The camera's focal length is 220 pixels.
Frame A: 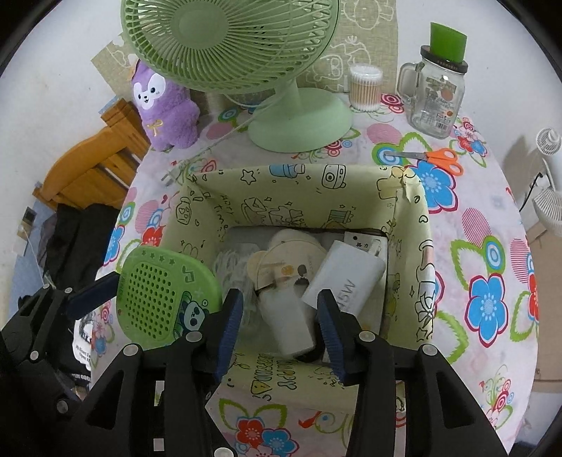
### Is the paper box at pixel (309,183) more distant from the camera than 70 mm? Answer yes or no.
yes

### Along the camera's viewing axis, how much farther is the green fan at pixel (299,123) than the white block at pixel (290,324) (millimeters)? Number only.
128

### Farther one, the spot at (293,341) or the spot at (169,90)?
spot at (169,90)

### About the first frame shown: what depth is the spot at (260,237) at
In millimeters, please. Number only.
240

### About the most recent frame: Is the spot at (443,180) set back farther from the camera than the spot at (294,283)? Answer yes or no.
yes

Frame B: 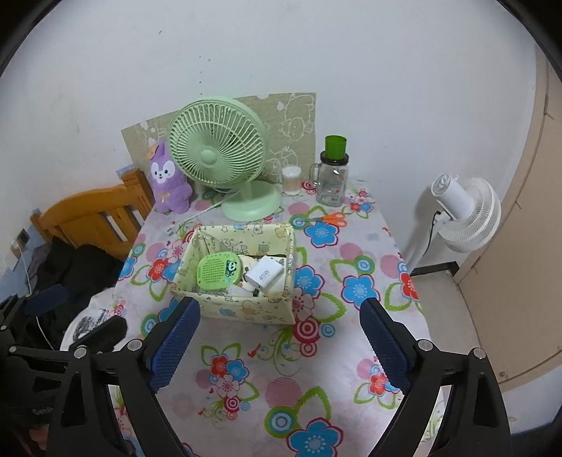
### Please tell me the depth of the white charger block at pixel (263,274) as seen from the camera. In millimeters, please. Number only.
384

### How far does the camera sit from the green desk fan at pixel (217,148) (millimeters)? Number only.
370

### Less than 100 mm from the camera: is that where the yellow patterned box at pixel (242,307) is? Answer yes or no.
no

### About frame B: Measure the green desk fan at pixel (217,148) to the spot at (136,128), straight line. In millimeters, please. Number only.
395

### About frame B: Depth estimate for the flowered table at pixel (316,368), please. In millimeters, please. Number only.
312

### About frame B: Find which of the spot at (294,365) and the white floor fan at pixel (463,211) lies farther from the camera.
white floor fan at pixel (463,211)

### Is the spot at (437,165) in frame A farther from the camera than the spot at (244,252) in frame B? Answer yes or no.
no

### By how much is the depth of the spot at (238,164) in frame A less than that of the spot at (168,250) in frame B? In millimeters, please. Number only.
207

